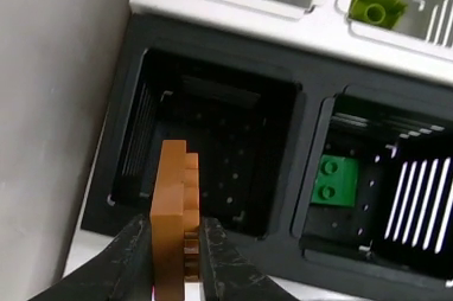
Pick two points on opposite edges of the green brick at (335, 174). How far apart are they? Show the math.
Real size ≈ 3.2 cm
Edges: (332, 205), (337, 157)
Apparent size = √((337 - 332)² + (205 - 157)²) = 48 px
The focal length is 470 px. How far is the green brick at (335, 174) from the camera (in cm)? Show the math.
Depth = focal length × real size / apparent size = 470 × 3.2 / 48 = 31.3 cm
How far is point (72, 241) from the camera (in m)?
0.349
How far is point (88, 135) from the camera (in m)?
0.351
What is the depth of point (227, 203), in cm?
32.2
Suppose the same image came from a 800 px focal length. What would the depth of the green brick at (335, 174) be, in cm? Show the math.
Depth = focal length × real size / apparent size = 800 × 3.2 / 48 = 53.3 cm
